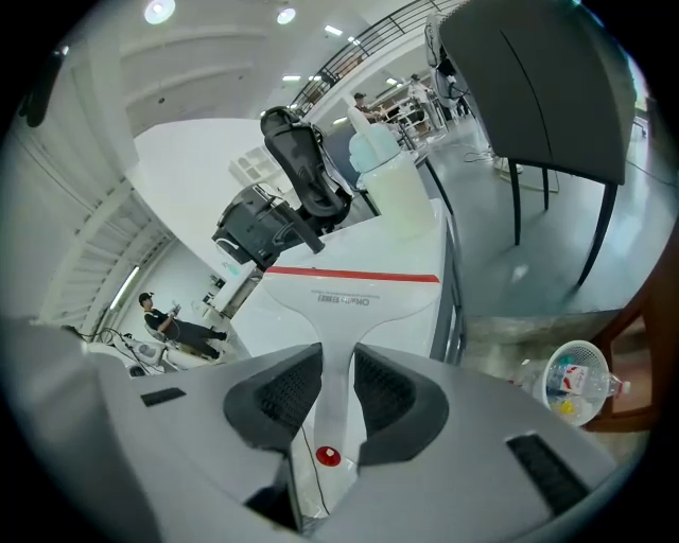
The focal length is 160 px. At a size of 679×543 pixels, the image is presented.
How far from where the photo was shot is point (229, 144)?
85.80 inches

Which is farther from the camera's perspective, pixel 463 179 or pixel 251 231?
pixel 251 231

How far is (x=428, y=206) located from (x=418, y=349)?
0.207 metres

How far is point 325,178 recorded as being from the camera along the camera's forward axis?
97.2 centimetres

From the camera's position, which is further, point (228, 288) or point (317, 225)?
point (228, 288)

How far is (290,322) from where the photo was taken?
0.335 meters

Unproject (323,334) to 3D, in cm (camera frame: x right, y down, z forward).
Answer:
(-1.2, 4.9, 10.9)

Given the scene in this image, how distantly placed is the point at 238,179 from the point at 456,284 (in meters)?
3.400

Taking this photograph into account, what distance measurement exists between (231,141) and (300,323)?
365.4 cm

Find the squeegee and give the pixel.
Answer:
[351,303]

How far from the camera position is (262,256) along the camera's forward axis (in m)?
1.747

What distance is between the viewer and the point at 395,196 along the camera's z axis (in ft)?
0.711

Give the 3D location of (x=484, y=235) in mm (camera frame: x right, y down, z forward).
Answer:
(757, -162, 668)

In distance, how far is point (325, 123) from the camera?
14.280 feet

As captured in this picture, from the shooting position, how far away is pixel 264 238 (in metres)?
1.588

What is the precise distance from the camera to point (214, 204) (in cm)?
205.1

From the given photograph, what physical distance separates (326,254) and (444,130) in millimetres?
3897
